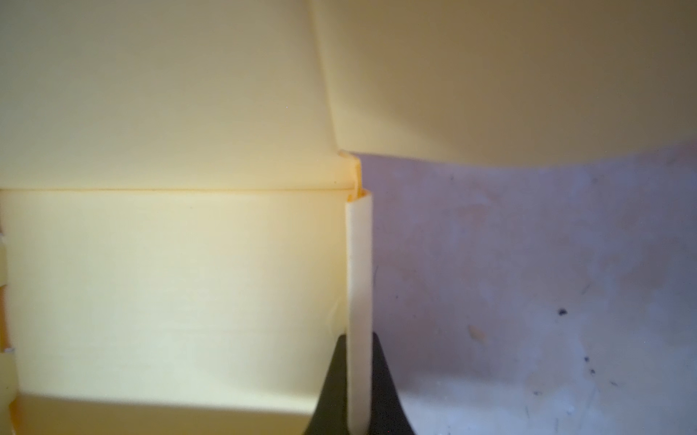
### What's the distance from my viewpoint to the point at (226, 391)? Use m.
Roughly 0.104 m.

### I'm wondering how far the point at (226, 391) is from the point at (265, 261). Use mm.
Looks like 56 mm.

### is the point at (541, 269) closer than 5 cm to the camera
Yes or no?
no

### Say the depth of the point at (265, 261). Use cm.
The depth is 9.9 cm.

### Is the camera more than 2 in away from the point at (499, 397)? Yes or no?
yes

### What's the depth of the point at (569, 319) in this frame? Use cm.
Depth: 9.6 cm.

